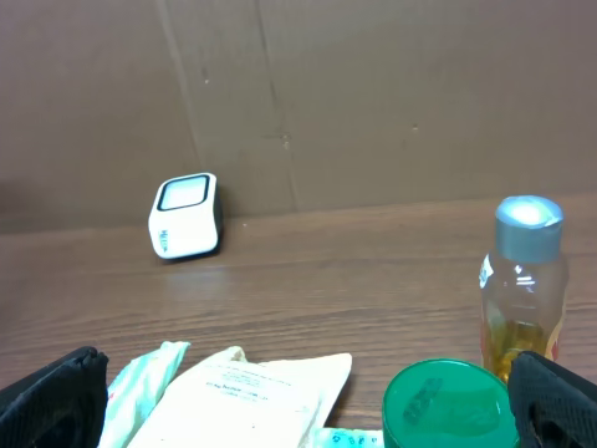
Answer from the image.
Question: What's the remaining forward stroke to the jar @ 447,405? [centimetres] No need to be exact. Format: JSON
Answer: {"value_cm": 7}

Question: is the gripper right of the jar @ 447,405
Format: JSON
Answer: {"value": false}

